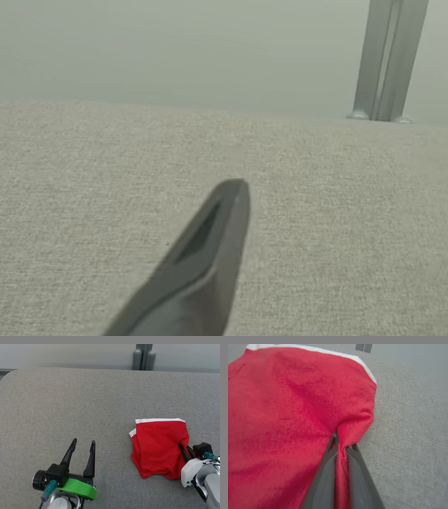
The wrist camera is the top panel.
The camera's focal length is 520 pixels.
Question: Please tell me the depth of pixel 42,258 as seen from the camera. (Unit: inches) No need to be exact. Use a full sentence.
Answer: Pixel 42,258 sits 11 in from the camera.

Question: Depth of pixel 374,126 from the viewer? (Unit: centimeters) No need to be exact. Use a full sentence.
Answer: From where the picture was taken, pixel 374,126 is about 44 cm away.

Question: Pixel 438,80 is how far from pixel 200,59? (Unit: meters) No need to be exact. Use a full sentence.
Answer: The vector from pixel 200,59 to pixel 438,80 has a length of 0.35 m.

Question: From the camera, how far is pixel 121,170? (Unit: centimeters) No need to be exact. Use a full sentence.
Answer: The camera is separated from pixel 121,170 by 36 cm.

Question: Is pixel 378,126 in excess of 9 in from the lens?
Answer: yes

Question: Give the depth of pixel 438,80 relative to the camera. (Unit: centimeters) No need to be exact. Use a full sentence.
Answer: The distance between the lens and pixel 438,80 is 73 cm.

